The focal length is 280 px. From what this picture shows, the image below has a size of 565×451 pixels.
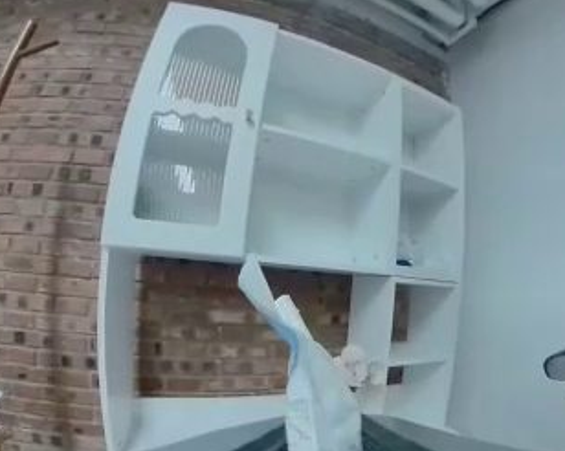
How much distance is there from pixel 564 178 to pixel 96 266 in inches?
64.62

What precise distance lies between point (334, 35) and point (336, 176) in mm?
778

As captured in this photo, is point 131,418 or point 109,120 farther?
point 109,120

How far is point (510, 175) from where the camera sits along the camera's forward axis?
0.962 metres

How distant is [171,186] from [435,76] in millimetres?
1509

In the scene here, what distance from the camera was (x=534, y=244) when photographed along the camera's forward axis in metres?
0.808

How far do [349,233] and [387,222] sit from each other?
0.215 meters

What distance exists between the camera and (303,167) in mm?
884

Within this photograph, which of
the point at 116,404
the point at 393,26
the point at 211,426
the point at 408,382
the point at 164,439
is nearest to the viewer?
the point at 116,404

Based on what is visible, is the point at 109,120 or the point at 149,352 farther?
the point at 109,120

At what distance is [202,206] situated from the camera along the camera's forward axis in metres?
0.602

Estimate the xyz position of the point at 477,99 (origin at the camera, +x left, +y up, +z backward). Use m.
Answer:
(-0.949, 0.685, -1.181)

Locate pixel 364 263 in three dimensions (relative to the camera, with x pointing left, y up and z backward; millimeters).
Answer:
(-252, -113, -831)

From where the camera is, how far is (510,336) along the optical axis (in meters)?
0.809

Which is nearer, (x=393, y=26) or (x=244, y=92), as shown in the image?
(x=244, y=92)

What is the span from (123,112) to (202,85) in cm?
43.4

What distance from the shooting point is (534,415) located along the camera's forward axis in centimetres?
60.9

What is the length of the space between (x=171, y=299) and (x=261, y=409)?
452 millimetres

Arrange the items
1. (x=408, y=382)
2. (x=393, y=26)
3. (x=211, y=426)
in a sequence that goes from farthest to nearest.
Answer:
(x=393, y=26)
(x=408, y=382)
(x=211, y=426)

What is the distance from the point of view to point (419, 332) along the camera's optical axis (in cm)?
88.6

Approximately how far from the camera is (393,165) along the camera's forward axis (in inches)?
30.43

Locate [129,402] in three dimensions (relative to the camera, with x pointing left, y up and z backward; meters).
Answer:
(0.443, -0.463, -0.635)

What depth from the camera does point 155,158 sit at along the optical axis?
1.946 feet
